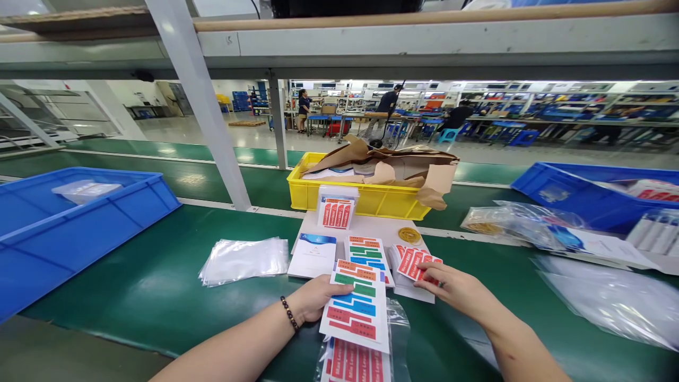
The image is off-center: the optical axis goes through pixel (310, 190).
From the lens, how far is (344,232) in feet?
1.632

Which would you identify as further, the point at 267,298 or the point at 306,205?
the point at 306,205

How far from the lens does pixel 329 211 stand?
0.499m

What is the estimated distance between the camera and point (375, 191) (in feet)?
1.662

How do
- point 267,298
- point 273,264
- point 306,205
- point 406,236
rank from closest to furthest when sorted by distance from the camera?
point 267,298 < point 273,264 < point 406,236 < point 306,205

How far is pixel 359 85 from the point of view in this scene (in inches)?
148.69

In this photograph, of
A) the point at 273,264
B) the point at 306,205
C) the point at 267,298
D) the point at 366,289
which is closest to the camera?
the point at 366,289

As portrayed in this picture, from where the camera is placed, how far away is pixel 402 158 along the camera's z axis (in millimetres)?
571

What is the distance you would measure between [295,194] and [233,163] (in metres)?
0.220

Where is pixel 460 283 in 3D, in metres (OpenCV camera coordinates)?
(0.242, 0.200, 0.269)

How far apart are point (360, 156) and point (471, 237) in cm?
47.2

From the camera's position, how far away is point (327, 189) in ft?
1.578

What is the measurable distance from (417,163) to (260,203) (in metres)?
0.593

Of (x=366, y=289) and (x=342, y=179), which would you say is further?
(x=342, y=179)

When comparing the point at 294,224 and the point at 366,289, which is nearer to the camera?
the point at 366,289

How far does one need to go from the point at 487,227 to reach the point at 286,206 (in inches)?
26.15

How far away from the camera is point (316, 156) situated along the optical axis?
31.39 inches

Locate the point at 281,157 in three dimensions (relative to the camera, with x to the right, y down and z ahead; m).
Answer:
(-0.161, -0.235, 0.893)

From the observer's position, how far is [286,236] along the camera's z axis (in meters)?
0.490

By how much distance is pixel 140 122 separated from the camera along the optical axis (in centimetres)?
643.2

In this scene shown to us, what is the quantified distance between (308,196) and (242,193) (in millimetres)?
218

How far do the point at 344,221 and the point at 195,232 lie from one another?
1.498 ft

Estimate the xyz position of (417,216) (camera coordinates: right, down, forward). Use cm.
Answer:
(35.4, 11.5, 55.6)
